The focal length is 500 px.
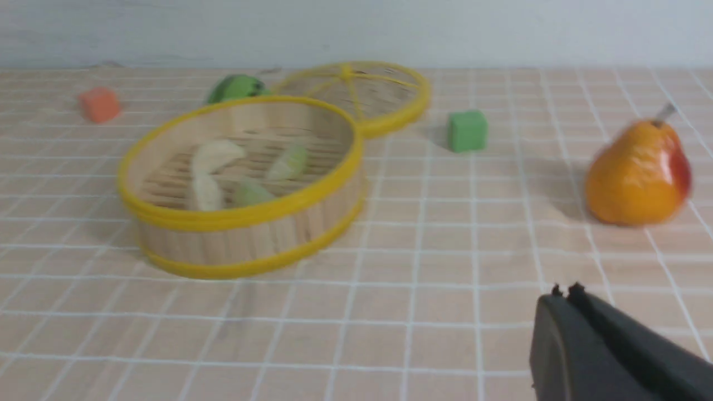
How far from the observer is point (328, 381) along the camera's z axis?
33.3 centimetres

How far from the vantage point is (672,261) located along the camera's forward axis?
39.6 cm

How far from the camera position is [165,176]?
0.496 meters

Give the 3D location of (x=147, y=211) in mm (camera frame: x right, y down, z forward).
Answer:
(-172, 1, 399)

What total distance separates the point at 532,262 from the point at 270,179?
0.799ft

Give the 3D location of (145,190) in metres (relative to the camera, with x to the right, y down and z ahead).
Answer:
(-0.204, -0.018, 0.468)

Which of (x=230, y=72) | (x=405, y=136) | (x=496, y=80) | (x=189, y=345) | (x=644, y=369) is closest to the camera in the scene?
(x=644, y=369)

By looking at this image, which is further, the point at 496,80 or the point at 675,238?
the point at 496,80

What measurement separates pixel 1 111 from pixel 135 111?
221 millimetres

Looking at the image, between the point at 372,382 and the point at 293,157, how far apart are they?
0.231m

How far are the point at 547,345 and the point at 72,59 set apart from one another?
100.0cm

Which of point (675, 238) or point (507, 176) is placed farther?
point (507, 176)

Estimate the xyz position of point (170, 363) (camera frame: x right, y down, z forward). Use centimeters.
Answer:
(-13.7, 10.7, 35.4)

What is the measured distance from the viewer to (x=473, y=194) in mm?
492

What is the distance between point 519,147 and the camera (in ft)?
1.822

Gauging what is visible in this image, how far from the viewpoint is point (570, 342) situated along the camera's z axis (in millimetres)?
90

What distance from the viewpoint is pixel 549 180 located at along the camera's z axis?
19.65 inches

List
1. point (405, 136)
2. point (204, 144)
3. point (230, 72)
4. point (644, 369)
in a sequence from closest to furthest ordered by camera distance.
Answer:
1. point (644, 369)
2. point (204, 144)
3. point (405, 136)
4. point (230, 72)

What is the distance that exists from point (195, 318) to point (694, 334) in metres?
0.353

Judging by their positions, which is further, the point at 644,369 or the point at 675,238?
the point at 675,238

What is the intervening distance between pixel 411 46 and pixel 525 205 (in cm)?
38.8

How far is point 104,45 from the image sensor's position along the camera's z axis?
0.854m

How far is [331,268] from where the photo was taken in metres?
0.422
